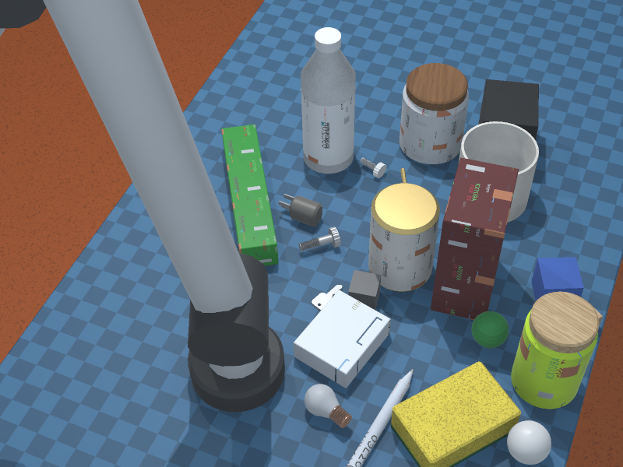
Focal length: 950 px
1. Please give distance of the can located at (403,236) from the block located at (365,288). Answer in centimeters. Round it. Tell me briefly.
Looks like 8 cm.
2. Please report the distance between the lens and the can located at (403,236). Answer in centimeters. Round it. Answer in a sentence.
The depth is 101 cm.
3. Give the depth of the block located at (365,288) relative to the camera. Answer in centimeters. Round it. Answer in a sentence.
That's 106 cm.
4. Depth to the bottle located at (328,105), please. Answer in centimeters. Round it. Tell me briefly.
Around 112 cm.
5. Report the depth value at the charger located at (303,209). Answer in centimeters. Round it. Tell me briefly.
114 cm.
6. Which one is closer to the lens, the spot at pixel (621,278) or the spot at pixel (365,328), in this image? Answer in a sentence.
The spot at pixel (365,328) is closer to the camera.
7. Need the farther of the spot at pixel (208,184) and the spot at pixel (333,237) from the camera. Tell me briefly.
The spot at pixel (333,237).
